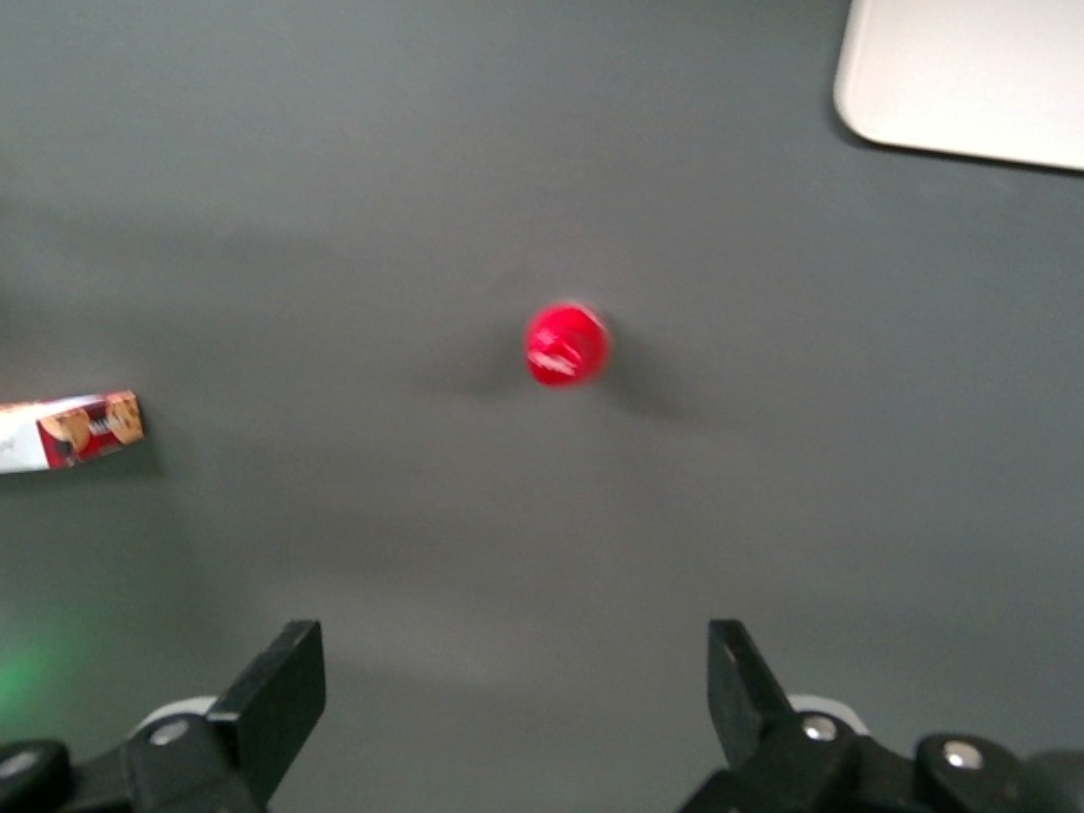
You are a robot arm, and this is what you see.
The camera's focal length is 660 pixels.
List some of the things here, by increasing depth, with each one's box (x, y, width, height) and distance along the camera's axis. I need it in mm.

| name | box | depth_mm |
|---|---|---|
| red bottle cap | [525, 303, 86, 83] | 416 |
| snack bar package | [0, 391, 144, 82] | 503 |

